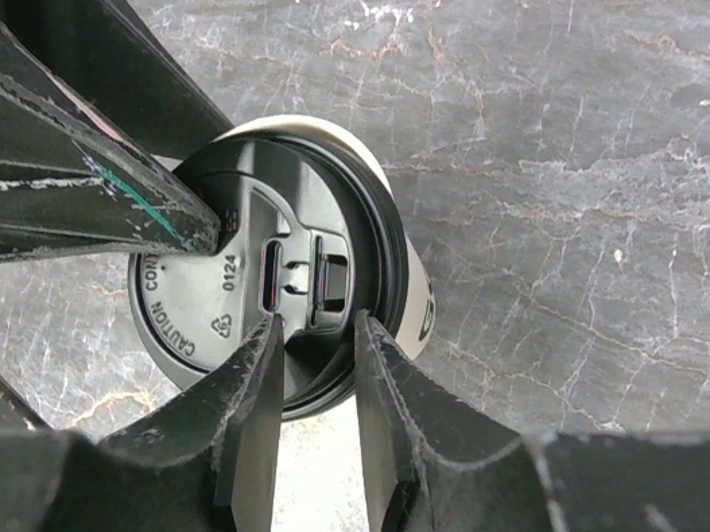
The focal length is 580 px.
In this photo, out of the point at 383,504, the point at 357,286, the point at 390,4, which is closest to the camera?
the point at 383,504

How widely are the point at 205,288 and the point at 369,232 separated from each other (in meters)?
0.051

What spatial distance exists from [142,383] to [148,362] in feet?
0.038

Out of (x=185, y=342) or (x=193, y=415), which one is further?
(x=185, y=342)

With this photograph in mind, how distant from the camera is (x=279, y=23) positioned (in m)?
0.346

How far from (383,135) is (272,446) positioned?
0.710 ft

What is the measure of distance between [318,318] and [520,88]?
0.180 meters

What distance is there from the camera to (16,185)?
0.141 m

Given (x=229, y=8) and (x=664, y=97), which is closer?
(x=664, y=97)

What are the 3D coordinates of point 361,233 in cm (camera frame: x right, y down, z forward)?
(0.2, -0.9, 16.2)

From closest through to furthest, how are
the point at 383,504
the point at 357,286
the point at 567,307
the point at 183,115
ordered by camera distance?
the point at 383,504
the point at 357,286
the point at 183,115
the point at 567,307

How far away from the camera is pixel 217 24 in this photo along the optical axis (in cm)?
36.5

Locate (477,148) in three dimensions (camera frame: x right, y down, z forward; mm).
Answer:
(58, -56, 281)

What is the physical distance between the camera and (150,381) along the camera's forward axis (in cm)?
31.3

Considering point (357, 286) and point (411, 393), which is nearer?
point (411, 393)

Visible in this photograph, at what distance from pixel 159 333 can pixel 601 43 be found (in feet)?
0.768

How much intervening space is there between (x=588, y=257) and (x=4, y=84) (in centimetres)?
22.0

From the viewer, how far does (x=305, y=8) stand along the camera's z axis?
34.2 cm

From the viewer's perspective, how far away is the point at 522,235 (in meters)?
0.263

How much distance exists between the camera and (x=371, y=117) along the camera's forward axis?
306 mm

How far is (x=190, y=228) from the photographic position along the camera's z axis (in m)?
0.162

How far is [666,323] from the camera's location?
23.5 centimetres

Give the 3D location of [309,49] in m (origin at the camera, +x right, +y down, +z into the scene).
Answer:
(-0.027, -0.125, 0.333)
